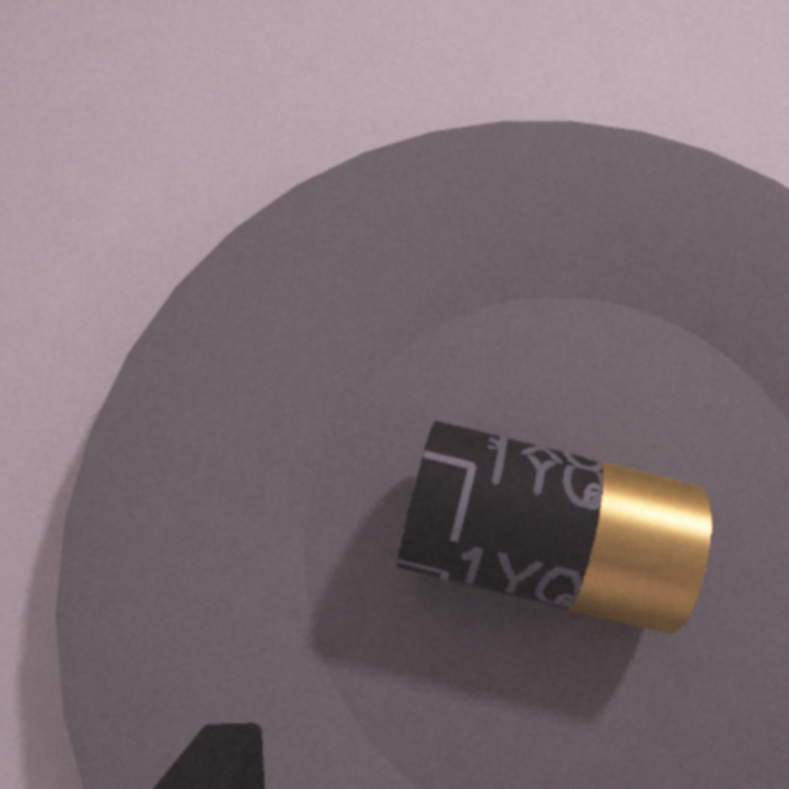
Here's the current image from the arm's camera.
**Question:** If we only count the gripper's forward direction, how far is the plate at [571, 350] from the fingertips?
A. 2.8 cm
B. 17.5 cm
C. 5.2 cm
D. 9.6 cm
**Answer:** D

**Question:** Does pointing the jaws straight at the plate require an upward or a downward shift in the gripper camera image?
A. up
B. down
**Answer:** A

**Question:** teleop check: sideways distance from claw to the battery?
**Answer:** 0.6 cm right

**Question:** On which side, left or right, of the fingers is the plate?
A. left
B. right
**Answer:** B

